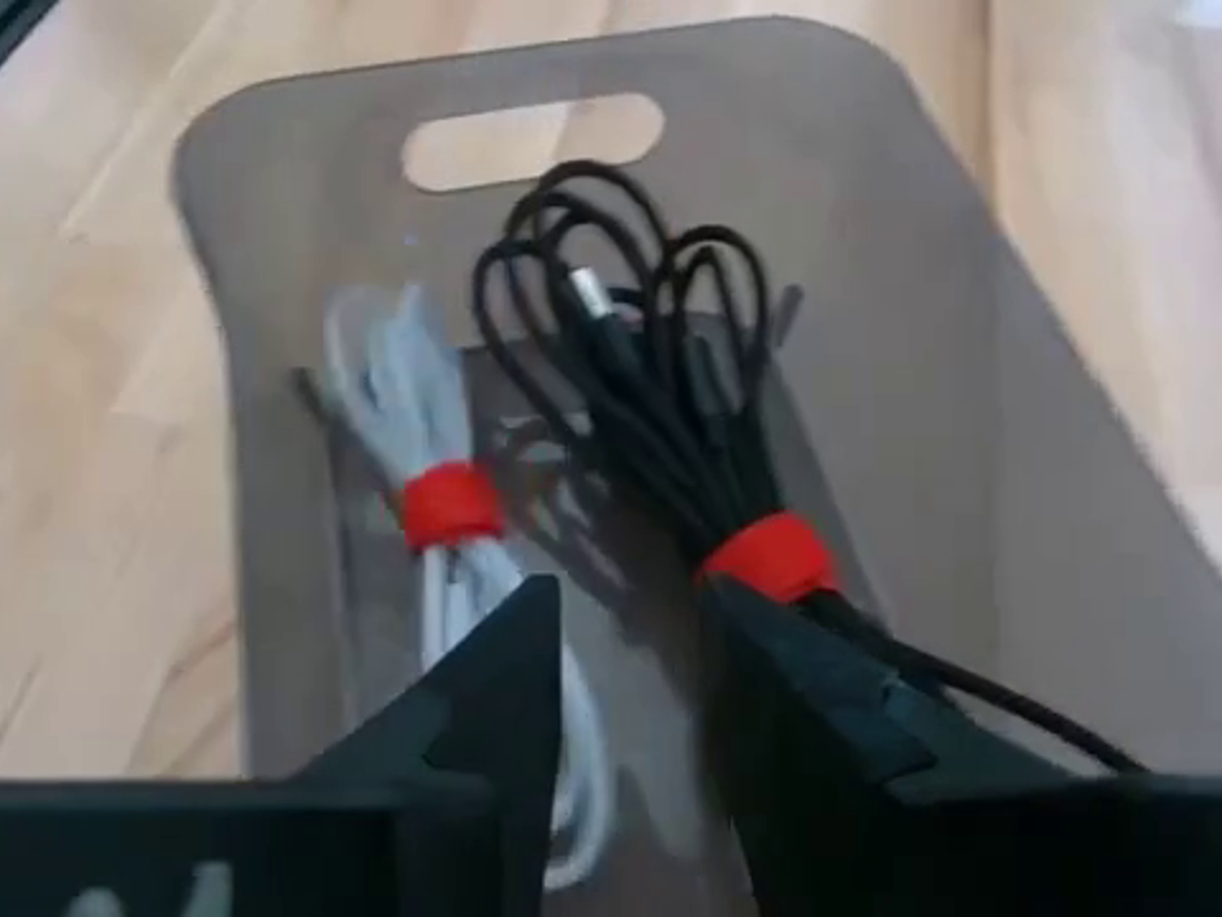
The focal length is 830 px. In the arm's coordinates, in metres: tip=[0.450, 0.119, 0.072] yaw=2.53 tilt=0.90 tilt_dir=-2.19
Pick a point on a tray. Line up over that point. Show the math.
Tray: at (874, 230)
Where the gripper would land: (611, 743)
Offset right in the picture ≈ 0.057 m
Offset up in the picture ≈ 0.096 m
Picture right, in the arm's axes = (cos(yaw), sin(yaw)) = (cos(2.53), sin(2.53)) = (-0.819, 0.574)
Picture up, in the arm's axes = (-sin(yaw), cos(yaw)) = (-0.574, -0.819)
Move = offset right × picture right + offset up × picture up = 0.057 × (-0.819, 0.574) + 0.096 × (-0.574, -0.819) = (-0.102, -0.046) m
Goal = tip + move = (0.450, 0.119) + (-0.102, -0.046) = (0.348, 0.073) m
Length of the move = √((-0.102)² + (-0.046)²) = 0.112 m
Lined up to begin with (within 0.02 m)? 0.112 ≥ 0.02, so no
